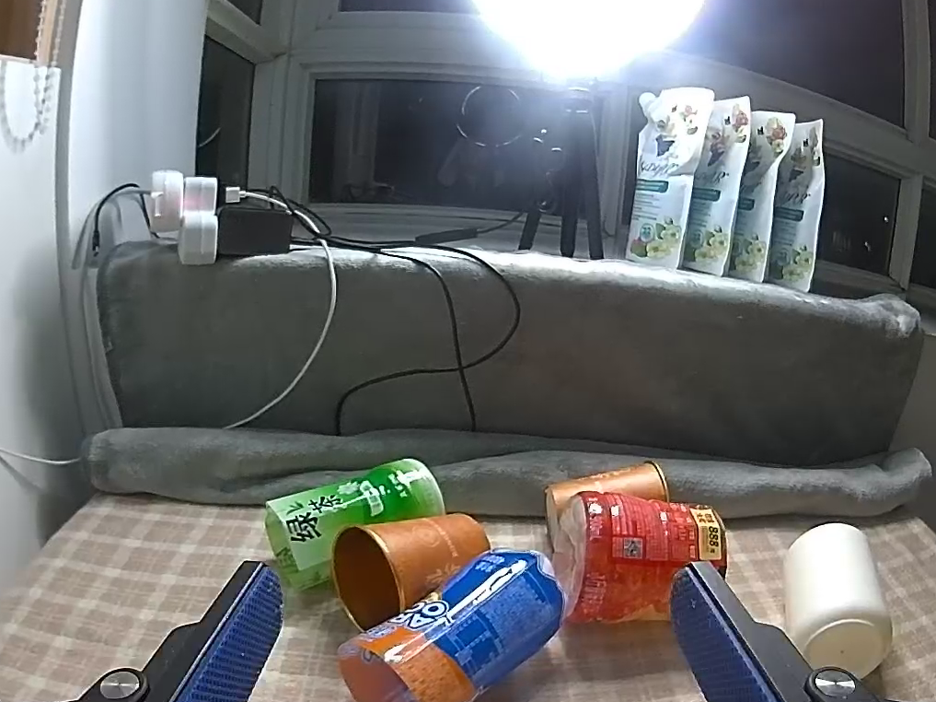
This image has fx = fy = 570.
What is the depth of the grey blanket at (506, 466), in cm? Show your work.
Real size ≈ 7.0 cm
Edge pixels: (505, 516), (508, 435)
Size in the image = √((508 − 505)² + (516 − 435)²) = 81 px
Depth = focal length × real size / size in the image = 570 × 7.0 / 81 = 49.3 cm
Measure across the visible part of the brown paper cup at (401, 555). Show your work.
Real size ≈ 9.9 cm
Edge pixels: (337, 591), (471, 517)
Size in the image = √((471 − 337)² + (591 − 517)²) = 153 px
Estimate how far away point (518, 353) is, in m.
0.47
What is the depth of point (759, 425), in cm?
50.0
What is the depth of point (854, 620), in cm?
25.8
